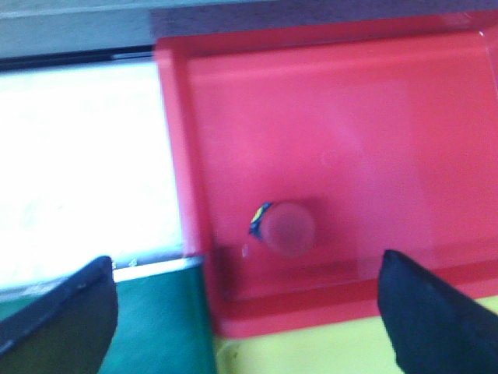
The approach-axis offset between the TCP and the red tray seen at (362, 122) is 9.6 in.
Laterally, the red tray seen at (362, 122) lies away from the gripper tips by 3.9 in to the right.
